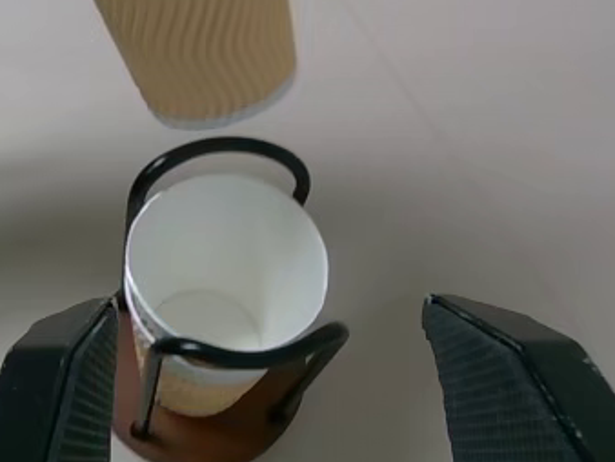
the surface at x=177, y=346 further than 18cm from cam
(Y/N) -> Y
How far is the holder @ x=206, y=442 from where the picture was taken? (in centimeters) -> around 30.9cm
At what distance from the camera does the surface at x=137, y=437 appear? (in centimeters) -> around 30.4cm
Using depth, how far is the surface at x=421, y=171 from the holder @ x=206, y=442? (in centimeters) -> around 20.2cm
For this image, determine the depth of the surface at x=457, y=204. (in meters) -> around 0.420m
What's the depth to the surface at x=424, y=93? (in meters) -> around 0.455m
